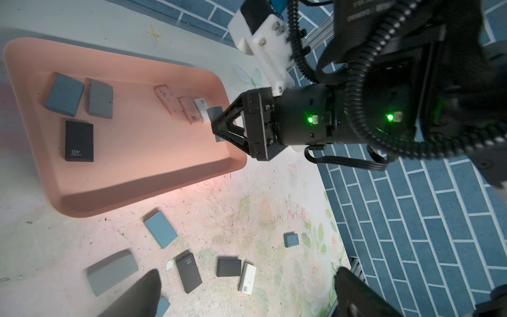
Ranking the dark eraser at (229, 265) and the black eraser at (78, 130) by depth, the farther comes out as the dark eraser.
Measured from the camera, the blue eraser at (62, 102) is 21.2 cm away.
Based on the photo, the length of the blue eraser at (62, 102) is estimated at 4.7 cm.
In real life, the black eraser at (78, 130) is about 4.6 cm long.
